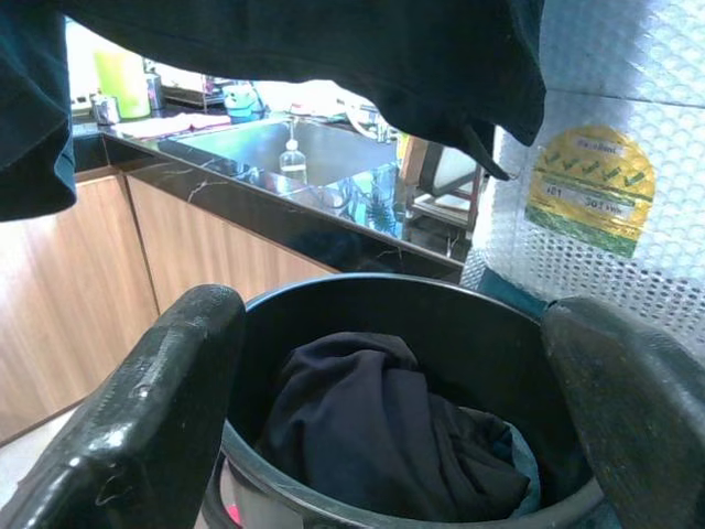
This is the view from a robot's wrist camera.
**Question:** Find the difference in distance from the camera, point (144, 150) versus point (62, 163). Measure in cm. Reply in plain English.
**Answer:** Point (144, 150) is 69.9 centimetres farther back.

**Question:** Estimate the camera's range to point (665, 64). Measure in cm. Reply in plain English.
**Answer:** I'd estimate 25.7 centimetres.

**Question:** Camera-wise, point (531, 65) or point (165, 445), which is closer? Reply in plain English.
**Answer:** It's point (165, 445).

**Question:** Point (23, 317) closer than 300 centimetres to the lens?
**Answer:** yes

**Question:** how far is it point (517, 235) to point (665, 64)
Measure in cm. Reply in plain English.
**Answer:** I'd say 16.0 centimetres.

